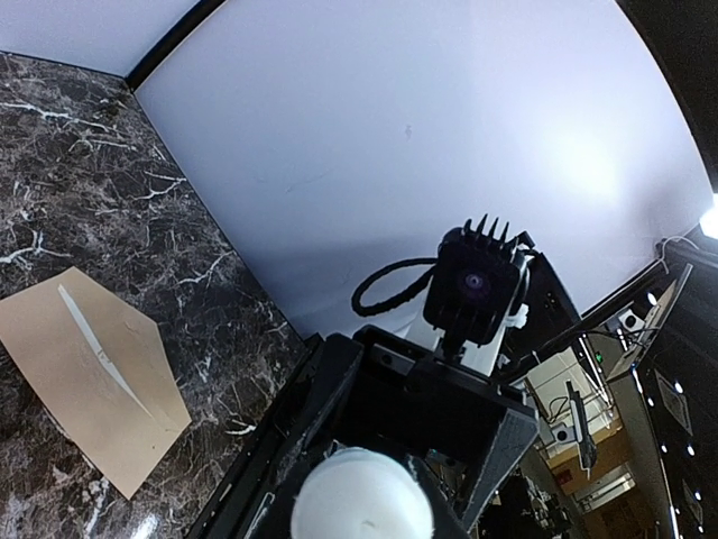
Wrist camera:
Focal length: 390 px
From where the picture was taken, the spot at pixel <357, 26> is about 65 cm away.
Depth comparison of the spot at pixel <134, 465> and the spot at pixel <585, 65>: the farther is the spot at pixel <585, 65>.
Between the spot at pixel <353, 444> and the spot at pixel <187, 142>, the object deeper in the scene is the spot at pixel <187, 142>.
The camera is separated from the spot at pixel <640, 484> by 420 cm.
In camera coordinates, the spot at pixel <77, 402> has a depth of 28 cm.
